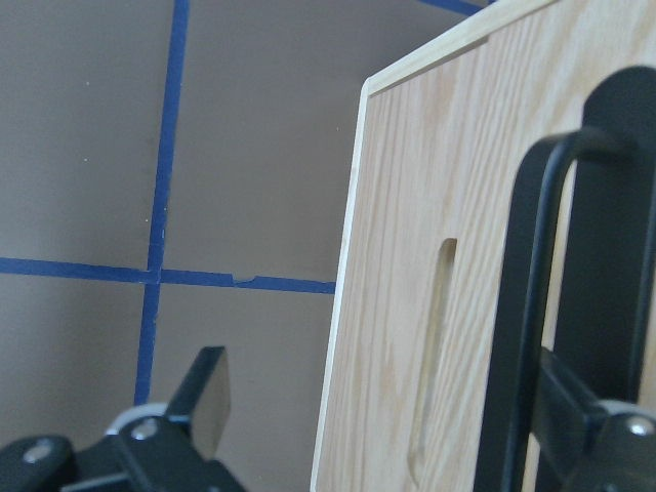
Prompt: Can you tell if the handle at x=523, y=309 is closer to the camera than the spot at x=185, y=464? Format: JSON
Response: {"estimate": false}

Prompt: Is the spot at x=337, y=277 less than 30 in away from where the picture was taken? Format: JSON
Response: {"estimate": true}

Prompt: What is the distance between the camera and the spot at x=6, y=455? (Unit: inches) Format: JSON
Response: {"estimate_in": 3.7}

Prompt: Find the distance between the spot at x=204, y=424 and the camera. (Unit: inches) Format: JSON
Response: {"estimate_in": 4.7}

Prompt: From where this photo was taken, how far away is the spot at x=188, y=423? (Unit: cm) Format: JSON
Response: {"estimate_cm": 10.8}

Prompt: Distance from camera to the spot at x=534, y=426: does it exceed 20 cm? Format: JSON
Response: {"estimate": false}

